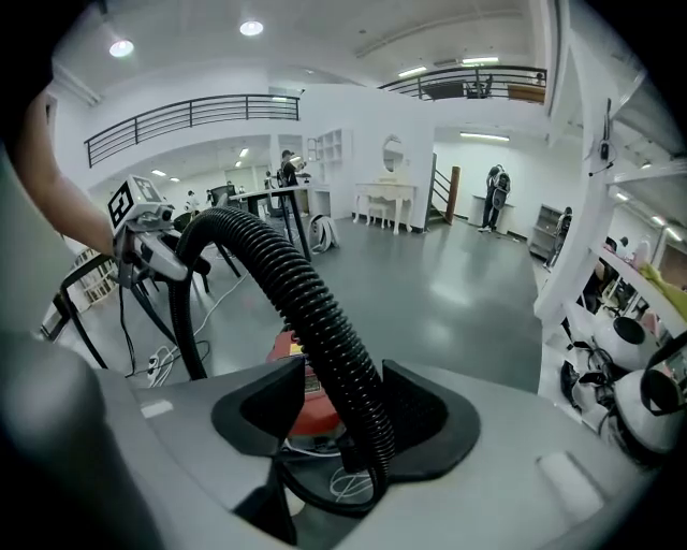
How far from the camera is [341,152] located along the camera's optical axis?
2776 millimetres

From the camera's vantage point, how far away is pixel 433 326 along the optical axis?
943 millimetres

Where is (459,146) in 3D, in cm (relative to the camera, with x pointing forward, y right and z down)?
(301.9, 308.8, -354.5)

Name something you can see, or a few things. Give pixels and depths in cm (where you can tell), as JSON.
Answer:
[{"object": "vacuum", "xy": [296, 403]}, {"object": "hose", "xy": [301, 301], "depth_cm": 9.2}]

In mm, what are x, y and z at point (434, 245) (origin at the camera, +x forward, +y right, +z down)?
(2110, 1291, -496)

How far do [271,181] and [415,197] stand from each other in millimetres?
3414

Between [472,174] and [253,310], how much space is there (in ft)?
17.687

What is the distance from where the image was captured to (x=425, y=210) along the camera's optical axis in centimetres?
233.6

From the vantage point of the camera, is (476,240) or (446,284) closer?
(446,284)

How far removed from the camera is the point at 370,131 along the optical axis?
2.314 metres

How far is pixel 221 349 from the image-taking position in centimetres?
79.1

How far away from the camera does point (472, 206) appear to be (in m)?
3.204

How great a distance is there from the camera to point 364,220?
3.234m

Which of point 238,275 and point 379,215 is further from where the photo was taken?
point 379,215

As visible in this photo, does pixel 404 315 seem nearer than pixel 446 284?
Yes

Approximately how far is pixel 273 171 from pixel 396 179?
12.129ft

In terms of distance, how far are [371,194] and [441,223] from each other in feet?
6.264

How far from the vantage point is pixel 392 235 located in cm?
242.2
